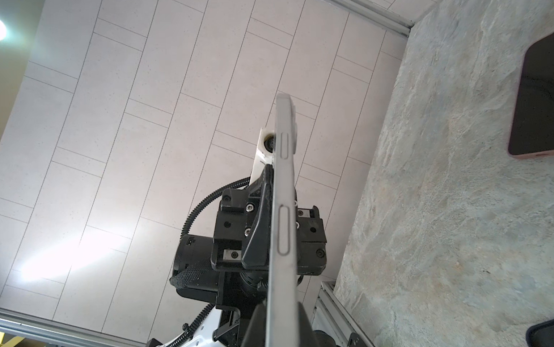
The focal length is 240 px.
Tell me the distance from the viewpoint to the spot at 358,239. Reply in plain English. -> Looking through the camera, the spot at 358,239 is about 598 mm away.
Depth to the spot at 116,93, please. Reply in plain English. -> The spot at 116,93 appears at a camera distance of 647 mm.
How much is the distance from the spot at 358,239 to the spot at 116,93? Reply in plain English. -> Measured point to point, the spot at 358,239 and the spot at 116,93 are 720 mm apart.
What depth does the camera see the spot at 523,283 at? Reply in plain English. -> The estimated depth of the spot at 523,283 from the camera is 263 mm.
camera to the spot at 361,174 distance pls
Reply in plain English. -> Looking through the camera, the spot at 361,174 is about 722 mm away.
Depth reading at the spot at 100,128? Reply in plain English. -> Measured from the camera, the spot at 100,128 is 640 mm away.
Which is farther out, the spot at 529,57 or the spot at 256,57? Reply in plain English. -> Of the pair the spot at 529,57 and the spot at 256,57, the one farther out is the spot at 256,57.
